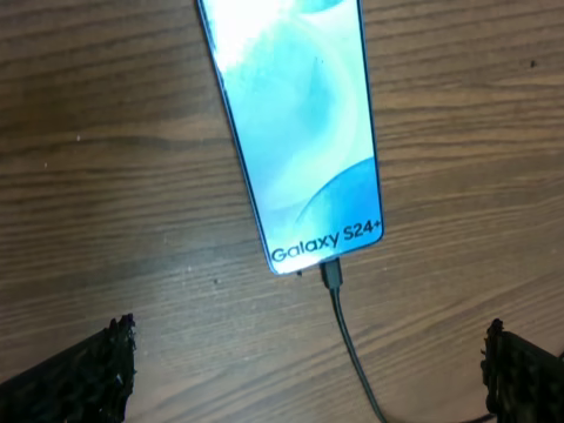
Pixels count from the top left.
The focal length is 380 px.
<question>I need to line up with the phone @ (286, 42). How far sideways, in cm? Answer in JSON. Use signs: + is right.</question>
<answer>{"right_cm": -1.2}</answer>
<question>In this wrist-cam shot, should you move up or down to point straight at the phone @ (286, 42)? Answer in JSON.</question>
<answer>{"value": "up"}</answer>
<question>How deep is the phone @ (286, 42) relative to the fingertips, in the gripper's pointing direction, in cm? Answer in JSON.</question>
<answer>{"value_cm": 12.7}</answer>
